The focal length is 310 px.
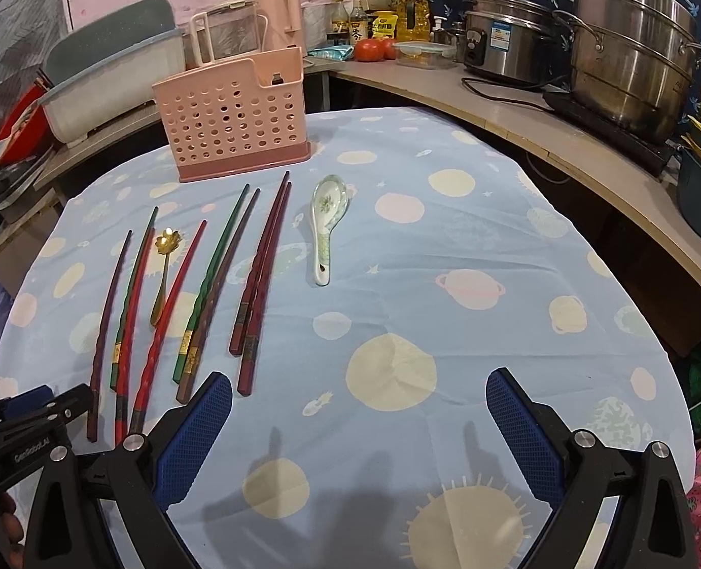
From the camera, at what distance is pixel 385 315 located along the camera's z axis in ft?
0.69

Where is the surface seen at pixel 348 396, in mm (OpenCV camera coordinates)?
(-1, 64, 172)

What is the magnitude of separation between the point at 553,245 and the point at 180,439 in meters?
0.31

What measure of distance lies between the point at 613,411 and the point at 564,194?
1.129ft

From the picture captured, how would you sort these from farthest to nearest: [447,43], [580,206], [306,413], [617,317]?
[447,43]
[580,206]
[617,317]
[306,413]

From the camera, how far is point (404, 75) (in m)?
0.62

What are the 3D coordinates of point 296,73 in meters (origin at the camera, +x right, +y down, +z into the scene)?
(-0.070, -0.267, 0.330)

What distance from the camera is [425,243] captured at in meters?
0.26

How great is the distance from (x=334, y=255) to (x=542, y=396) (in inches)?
7.34

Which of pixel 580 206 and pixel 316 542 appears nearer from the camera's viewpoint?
pixel 316 542

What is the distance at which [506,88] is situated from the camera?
59.1 centimetres

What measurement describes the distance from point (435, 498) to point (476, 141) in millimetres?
466

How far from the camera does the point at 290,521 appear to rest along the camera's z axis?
0.12 meters

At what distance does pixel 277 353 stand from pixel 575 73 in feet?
2.30

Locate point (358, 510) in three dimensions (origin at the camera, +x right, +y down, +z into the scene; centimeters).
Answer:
(0.3, 11.3, 12.8)

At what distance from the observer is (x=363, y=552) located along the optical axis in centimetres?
11.2

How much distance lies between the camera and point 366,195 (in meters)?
0.31

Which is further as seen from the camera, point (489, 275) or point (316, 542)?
point (489, 275)

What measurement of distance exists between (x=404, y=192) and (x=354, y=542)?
30.0cm

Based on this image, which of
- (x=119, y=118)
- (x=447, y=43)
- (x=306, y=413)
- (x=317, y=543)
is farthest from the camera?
(x=447, y=43)

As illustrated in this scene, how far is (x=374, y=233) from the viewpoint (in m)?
0.27

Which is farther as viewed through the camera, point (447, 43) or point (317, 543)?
point (447, 43)

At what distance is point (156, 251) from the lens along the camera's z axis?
0.901ft
